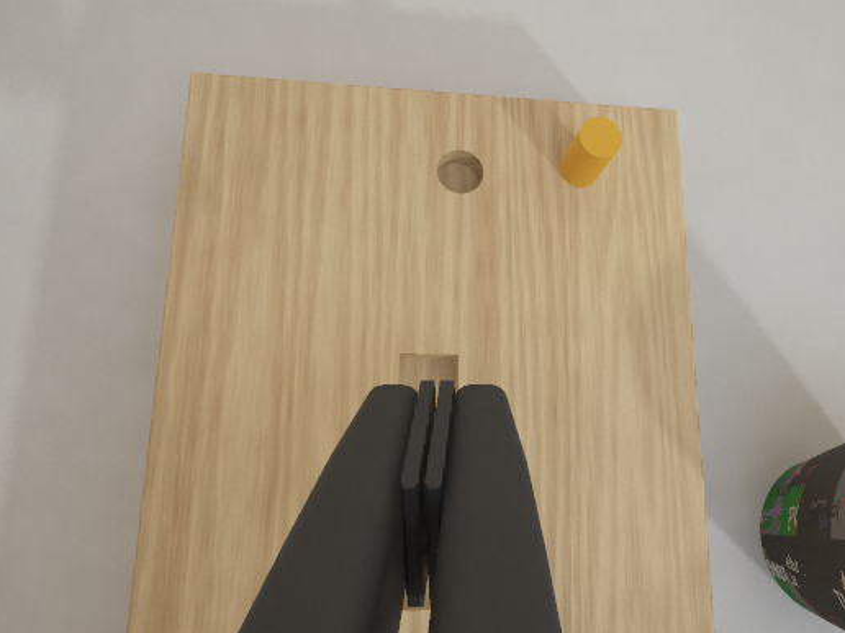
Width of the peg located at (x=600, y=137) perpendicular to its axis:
0.9 cm
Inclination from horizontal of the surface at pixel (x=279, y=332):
0°
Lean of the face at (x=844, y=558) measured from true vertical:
6°
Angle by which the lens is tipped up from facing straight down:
13°
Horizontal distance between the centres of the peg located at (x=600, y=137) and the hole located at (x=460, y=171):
2.7 cm
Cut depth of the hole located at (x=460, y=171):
0.8 cm
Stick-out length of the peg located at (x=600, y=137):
1.7 cm
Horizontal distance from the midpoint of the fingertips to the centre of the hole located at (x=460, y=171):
6.1 cm
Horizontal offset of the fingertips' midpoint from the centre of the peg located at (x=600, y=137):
7.2 cm
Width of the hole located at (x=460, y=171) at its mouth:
1.0 cm
